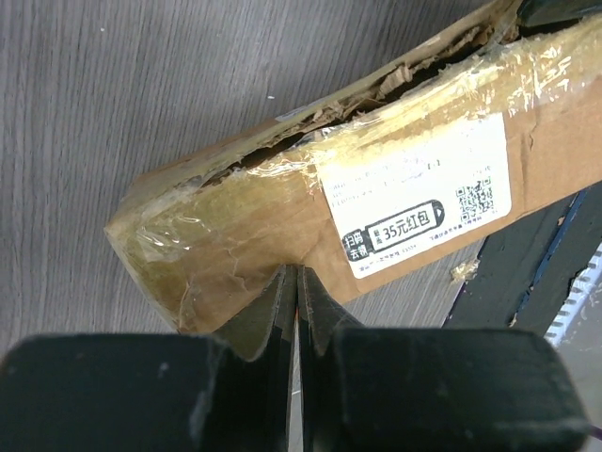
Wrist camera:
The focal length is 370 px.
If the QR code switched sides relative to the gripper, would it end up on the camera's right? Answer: No
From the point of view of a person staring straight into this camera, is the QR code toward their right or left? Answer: Left
